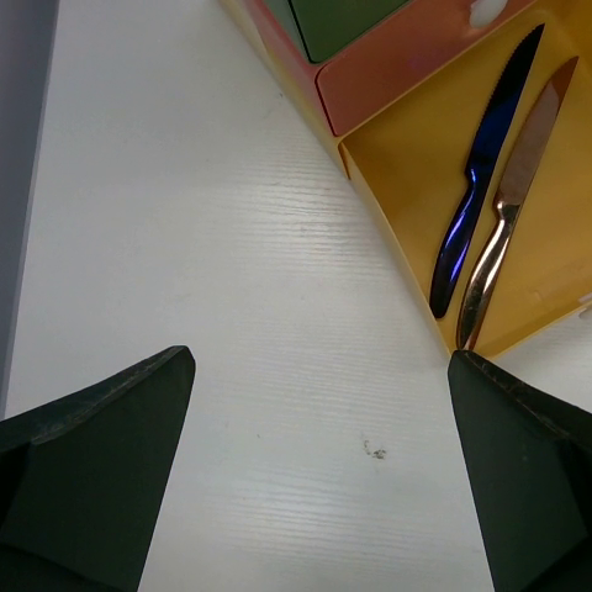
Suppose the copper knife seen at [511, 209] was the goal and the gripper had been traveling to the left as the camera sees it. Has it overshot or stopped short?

Overshot

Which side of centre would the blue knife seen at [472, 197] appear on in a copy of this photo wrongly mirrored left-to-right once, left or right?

Left

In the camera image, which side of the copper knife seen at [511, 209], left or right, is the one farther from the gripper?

Right

